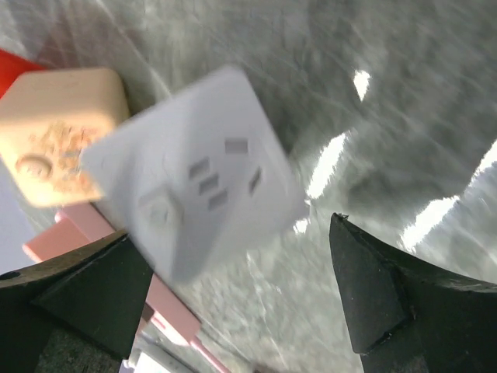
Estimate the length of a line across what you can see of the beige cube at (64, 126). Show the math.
Real size ≈ 7.5 cm
Edges: (64, 70), (64, 205)
Size in the image = 205 - 70 = 135 px
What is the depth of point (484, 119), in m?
0.104
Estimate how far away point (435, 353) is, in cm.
6.4
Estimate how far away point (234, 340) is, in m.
0.337
